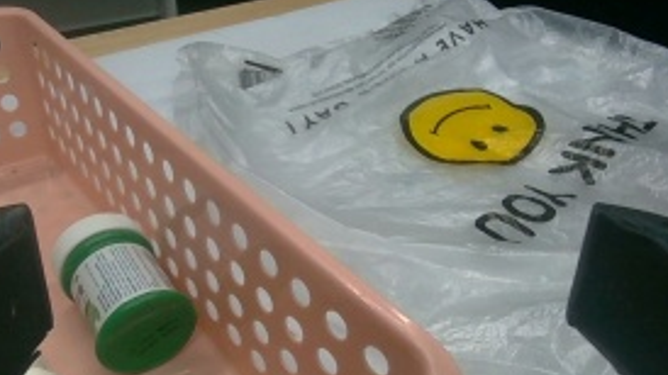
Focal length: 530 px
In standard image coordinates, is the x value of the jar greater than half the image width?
no
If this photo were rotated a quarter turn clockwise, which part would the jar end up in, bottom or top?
top
